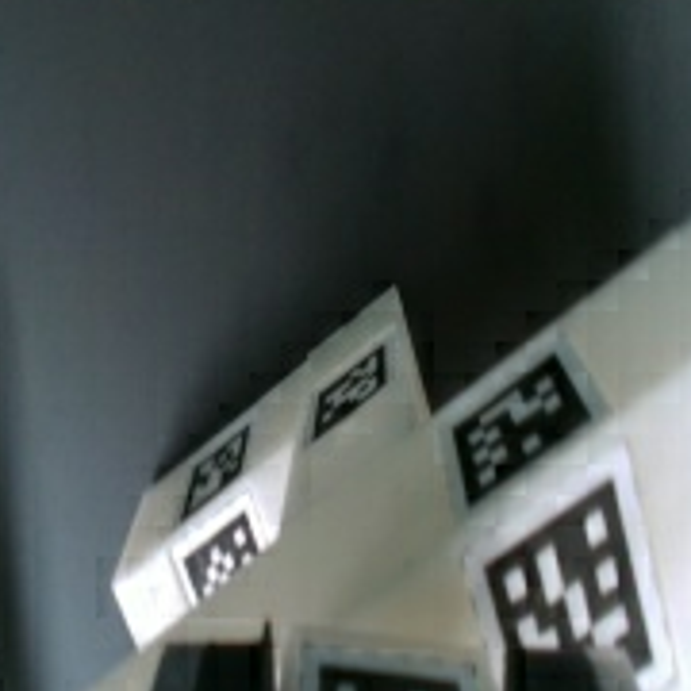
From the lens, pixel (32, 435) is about 20 cm away.
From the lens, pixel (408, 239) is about 19 cm away.
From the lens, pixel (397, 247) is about 19 cm away.
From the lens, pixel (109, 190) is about 19 cm away.
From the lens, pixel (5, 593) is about 21 cm away.
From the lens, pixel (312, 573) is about 11 cm away.
